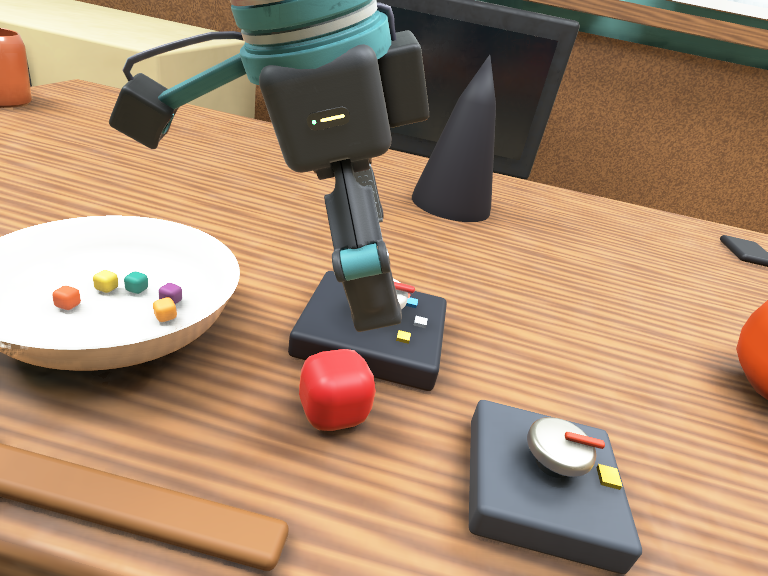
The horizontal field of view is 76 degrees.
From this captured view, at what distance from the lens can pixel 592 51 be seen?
7.031ft

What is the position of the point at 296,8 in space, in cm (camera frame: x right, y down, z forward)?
(-3.4, -10.9, 19.3)

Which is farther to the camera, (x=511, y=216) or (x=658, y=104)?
(x=658, y=104)

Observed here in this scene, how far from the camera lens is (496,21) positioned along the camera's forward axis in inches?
68.30

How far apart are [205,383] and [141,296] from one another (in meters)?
0.14

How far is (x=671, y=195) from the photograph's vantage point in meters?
2.38

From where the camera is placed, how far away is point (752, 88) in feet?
6.92

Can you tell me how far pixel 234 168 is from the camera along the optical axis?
0.85 meters

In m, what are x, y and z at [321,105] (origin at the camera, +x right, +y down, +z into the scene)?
(-0.027, -0.079, 0.213)

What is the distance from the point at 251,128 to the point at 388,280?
3.095ft

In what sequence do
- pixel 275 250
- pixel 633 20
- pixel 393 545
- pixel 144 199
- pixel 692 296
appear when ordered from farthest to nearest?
pixel 633 20, pixel 692 296, pixel 144 199, pixel 275 250, pixel 393 545

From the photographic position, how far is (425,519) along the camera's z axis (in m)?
0.34

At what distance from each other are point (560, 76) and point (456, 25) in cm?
41.9

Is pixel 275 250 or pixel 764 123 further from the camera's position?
pixel 764 123

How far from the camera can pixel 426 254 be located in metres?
0.70

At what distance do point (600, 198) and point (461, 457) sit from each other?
34.34 inches

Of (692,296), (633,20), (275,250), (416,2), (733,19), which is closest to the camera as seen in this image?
(275,250)

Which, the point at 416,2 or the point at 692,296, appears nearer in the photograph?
the point at 692,296

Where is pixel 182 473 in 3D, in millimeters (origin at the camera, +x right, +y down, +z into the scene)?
(-139, 128, 339)

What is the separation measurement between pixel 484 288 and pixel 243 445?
379mm

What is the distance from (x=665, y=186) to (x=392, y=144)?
1.37 meters

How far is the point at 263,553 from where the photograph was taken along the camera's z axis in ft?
0.95

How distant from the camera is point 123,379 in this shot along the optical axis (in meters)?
0.40
